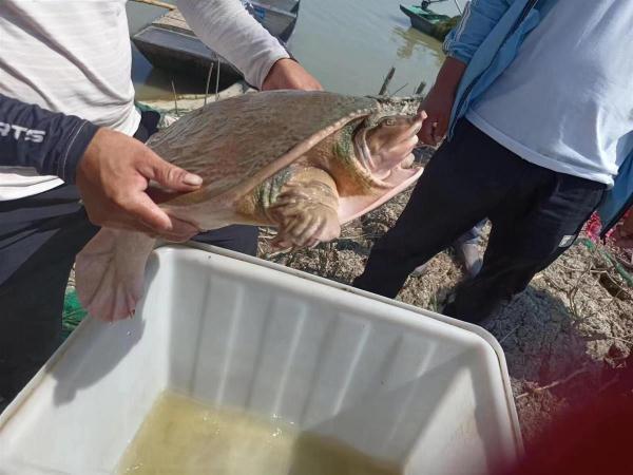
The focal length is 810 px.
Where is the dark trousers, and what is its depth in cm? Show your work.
Position in the image: (474, 198)
Endpoints: (353, 283), (600, 184)
Apparent span = √((600 − 353)² + (283 − 184)²) = 266 px
True span ≈ 65.5 cm
Depth = focal length × true span / apparent span = 810 × 65.5 / 266 = 199.5 cm
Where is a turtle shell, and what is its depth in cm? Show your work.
Position in the image: (253, 137)
Endpoints: (165, 158), (376, 99)
Apparent span = √((376 − 165)² + (158 − 99)²) = 219 px
True span ≈ 35.6 cm
Depth = focal length × true span / apparent span = 810 × 35.6 / 219 = 131.7 cm
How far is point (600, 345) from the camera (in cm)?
244.7
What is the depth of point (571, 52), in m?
1.788
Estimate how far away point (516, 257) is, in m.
2.027
